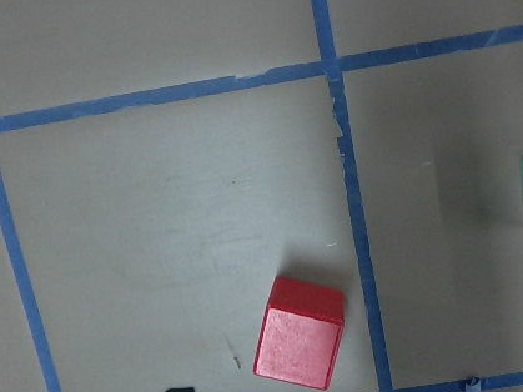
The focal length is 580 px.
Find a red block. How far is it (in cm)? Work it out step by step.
Location: (302, 322)
Endpoints: (290, 381), (311, 285)
Size in pixels = √((311 - 290)² + (381 - 285)²) = 98 px
True size ≈ 6.4 cm
Depth = focal length × true size / size in pixels = 580 × 6.4 / 98 = 37.9 cm
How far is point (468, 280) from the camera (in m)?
0.402
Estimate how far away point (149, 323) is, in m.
0.414
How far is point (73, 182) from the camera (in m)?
0.394
